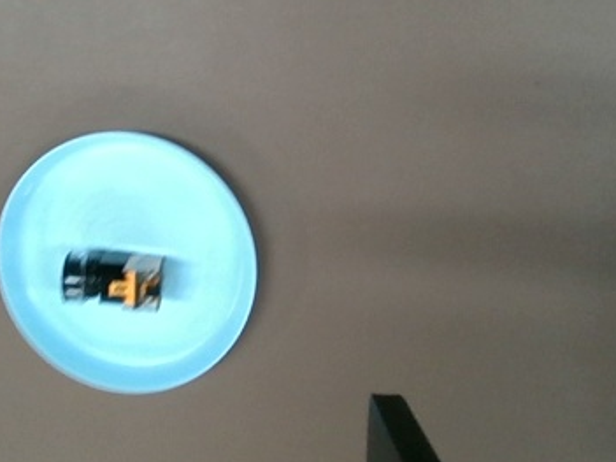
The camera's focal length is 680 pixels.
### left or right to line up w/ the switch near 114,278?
Left

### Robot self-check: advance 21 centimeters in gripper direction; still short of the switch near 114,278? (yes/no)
Yes

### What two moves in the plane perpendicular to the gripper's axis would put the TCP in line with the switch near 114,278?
5.4 centimeters to the left and 3.2 centimeters down

